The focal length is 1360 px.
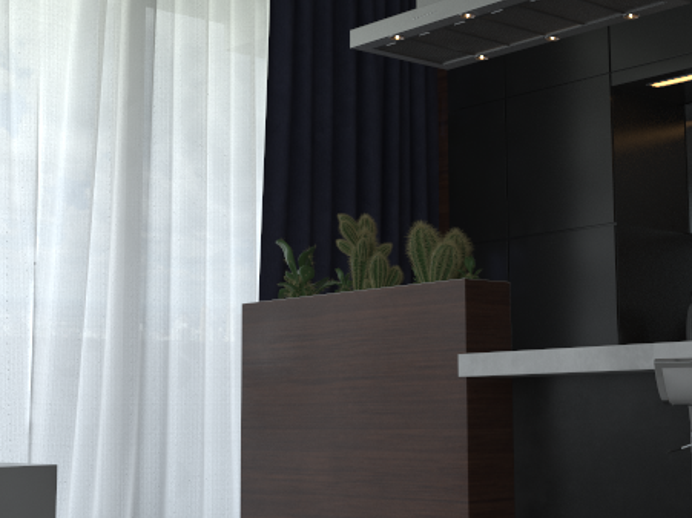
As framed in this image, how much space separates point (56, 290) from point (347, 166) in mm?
1370

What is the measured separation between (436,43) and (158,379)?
1634 millimetres

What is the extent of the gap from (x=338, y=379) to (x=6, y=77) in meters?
1.67

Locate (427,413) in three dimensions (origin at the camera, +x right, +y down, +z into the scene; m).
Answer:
(0.22, 0.42, 3.72)

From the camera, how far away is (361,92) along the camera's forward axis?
5.77 meters

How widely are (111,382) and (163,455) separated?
1.09ft

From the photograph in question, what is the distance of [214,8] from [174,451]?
1.74 metres

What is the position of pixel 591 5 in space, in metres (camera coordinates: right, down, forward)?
(0.73, -0.76, 3.98)

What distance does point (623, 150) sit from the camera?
17.3 feet

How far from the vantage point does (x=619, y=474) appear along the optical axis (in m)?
3.41

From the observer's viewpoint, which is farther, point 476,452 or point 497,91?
point 497,91

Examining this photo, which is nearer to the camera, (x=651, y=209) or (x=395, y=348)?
(x=395, y=348)

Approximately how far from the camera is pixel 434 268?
3787 millimetres

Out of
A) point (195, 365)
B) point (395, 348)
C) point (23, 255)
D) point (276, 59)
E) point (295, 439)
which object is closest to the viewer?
point (395, 348)

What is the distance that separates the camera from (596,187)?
17.3ft

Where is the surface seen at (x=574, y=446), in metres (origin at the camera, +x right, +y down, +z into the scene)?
(0.60, 0.49, 3.53)

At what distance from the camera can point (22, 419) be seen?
4704mm

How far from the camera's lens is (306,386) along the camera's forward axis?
13.6ft

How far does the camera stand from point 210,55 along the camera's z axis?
17.6ft

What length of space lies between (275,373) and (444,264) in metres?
0.79

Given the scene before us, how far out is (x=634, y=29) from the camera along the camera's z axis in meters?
5.17

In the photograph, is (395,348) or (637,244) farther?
(637,244)

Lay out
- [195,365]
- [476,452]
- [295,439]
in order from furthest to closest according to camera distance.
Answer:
[195,365], [295,439], [476,452]
